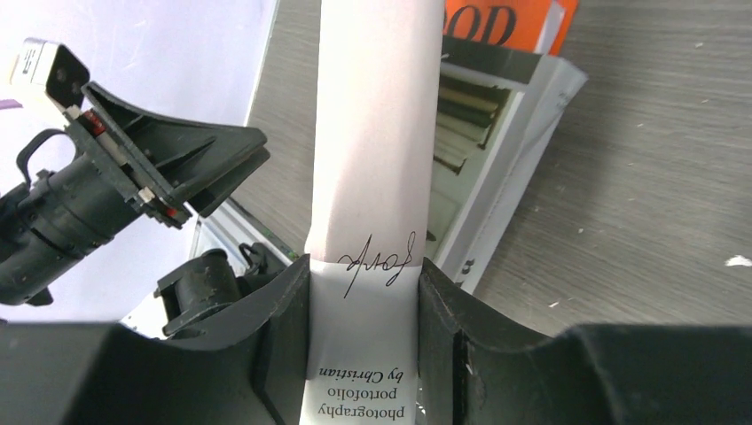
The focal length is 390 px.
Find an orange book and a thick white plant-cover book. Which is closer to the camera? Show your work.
Orange book: at (515, 24), depth ≈ 27.3 cm
Thick white plant-cover book: at (379, 44), depth ≈ 12.2 cm
Compare the depths: 12.2 < 27.3
Answer: thick white plant-cover book
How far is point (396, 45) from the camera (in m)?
0.122
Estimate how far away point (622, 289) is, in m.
0.251
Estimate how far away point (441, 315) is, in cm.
8.9
